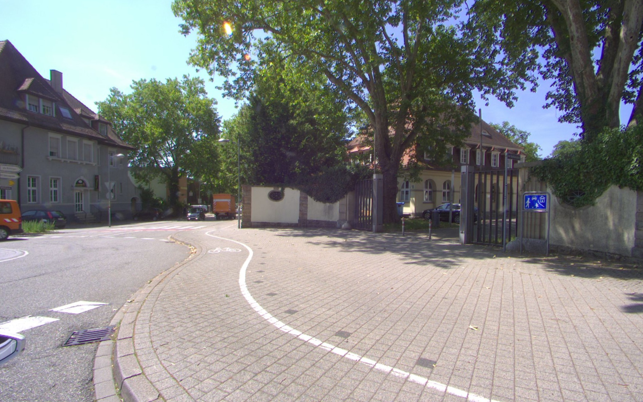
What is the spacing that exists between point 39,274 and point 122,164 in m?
38.4

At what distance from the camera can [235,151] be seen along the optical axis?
23.6m

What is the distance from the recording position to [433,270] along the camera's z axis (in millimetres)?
7727

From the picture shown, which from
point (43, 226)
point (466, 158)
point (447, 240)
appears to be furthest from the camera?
point (466, 158)

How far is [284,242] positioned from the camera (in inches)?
525

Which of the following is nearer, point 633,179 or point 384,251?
point 633,179

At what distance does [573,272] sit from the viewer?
734 centimetres

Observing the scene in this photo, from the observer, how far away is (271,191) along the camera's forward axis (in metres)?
22.5

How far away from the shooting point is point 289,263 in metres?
8.41

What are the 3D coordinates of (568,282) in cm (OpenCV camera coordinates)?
(473, 150, 637)

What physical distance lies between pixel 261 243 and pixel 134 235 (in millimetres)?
8710

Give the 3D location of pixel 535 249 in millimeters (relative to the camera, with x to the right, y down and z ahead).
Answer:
(6932, 1523, 10828)

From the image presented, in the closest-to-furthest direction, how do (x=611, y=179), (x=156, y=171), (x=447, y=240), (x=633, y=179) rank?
(x=633, y=179), (x=611, y=179), (x=447, y=240), (x=156, y=171)

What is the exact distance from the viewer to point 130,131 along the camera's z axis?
44.0m

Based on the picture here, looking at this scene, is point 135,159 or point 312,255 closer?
point 312,255

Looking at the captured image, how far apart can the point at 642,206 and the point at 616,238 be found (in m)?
1.07

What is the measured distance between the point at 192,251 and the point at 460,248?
9.47 meters

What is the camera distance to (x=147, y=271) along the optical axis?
778 centimetres

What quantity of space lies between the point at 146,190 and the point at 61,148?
13727 mm

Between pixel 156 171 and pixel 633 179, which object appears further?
pixel 156 171

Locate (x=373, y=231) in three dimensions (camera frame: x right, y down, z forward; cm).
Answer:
(278, 159, 1781)

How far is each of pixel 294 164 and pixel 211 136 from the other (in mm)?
24686

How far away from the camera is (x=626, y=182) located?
841 cm
